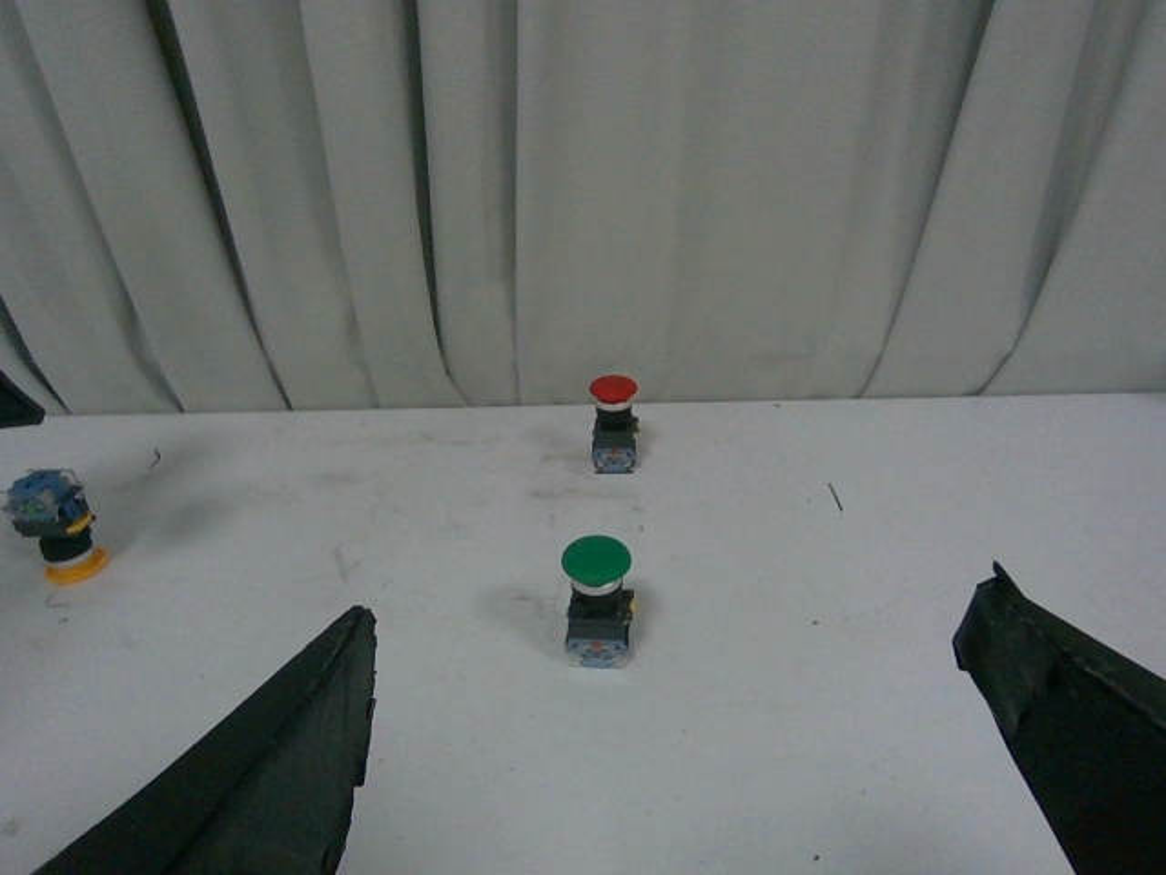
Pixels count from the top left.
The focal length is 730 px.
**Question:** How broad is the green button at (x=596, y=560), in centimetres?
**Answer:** Probably around 3.8 centimetres.

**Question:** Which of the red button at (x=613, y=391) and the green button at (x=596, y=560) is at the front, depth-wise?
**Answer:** The closer one is the green button.

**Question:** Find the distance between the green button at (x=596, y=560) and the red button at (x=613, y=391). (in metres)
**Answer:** That's roughly 0.207 metres.

